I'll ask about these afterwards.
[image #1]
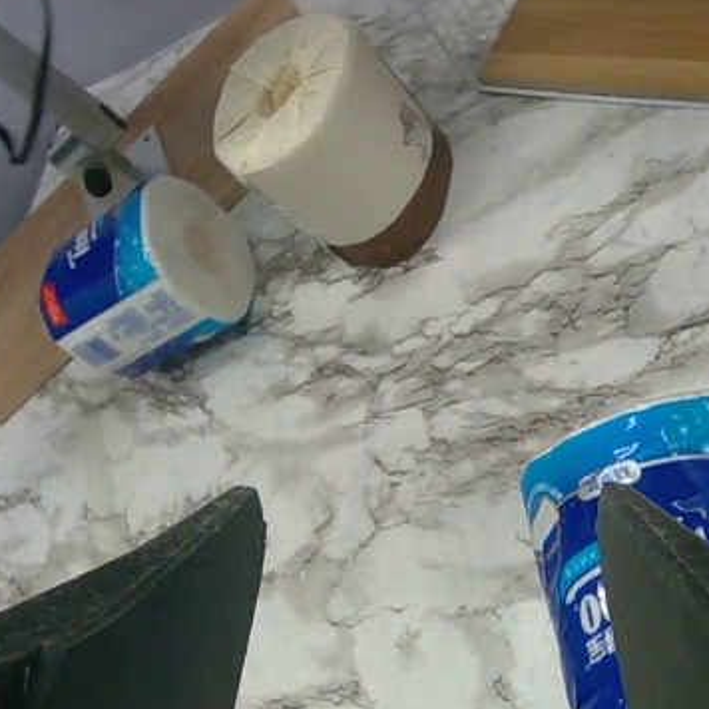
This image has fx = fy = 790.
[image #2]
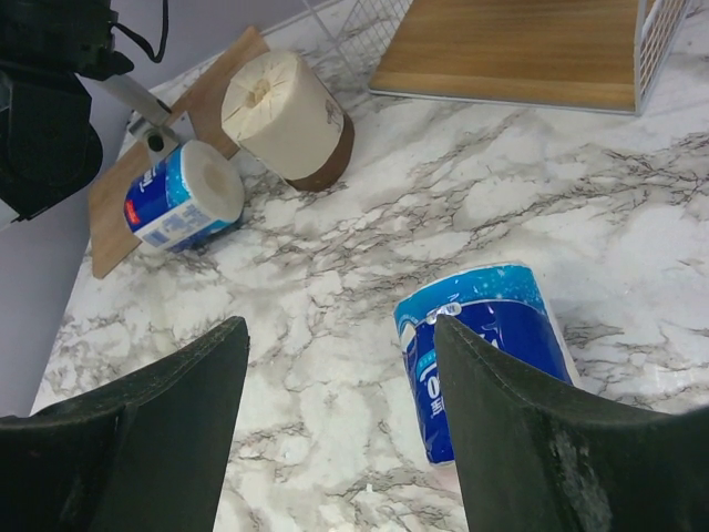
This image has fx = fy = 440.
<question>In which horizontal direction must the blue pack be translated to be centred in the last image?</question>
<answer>Left.</answer>
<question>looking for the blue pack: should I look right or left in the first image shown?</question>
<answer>Right.</answer>
